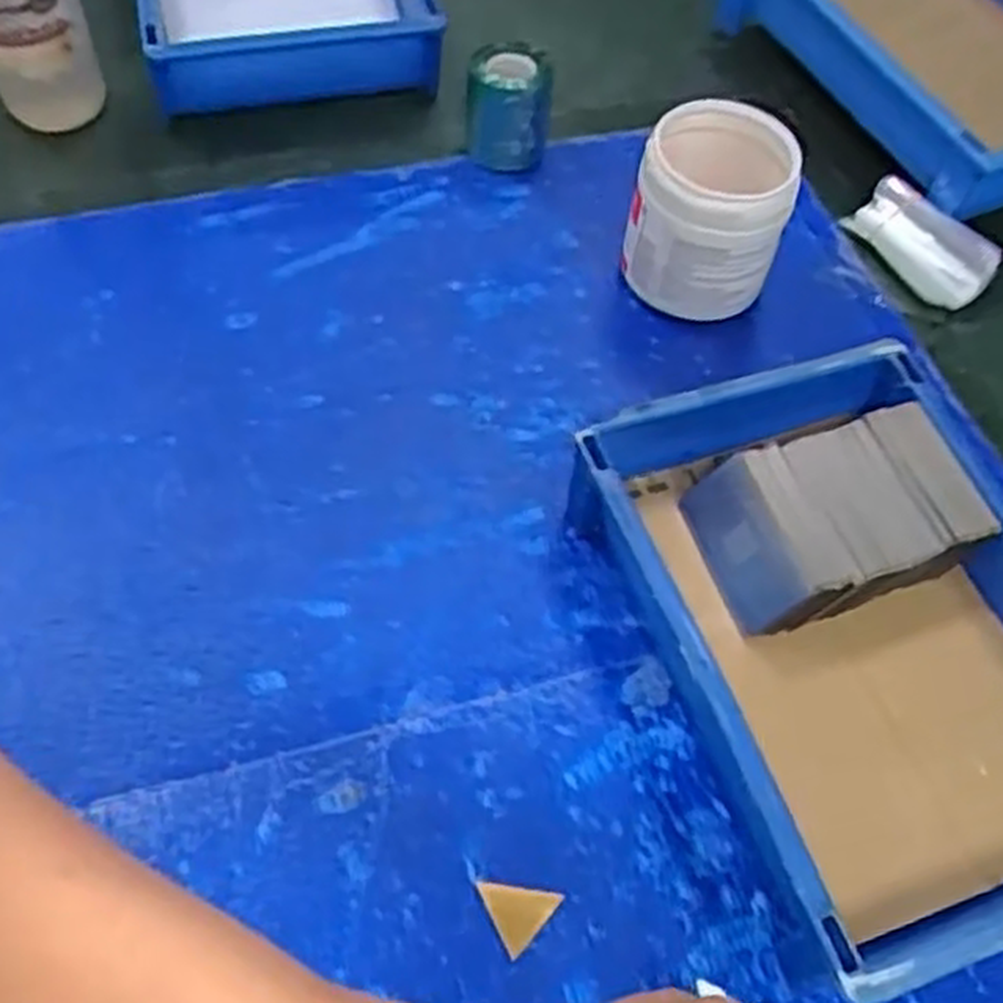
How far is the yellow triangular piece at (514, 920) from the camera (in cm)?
49.9
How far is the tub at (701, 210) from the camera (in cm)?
67.7
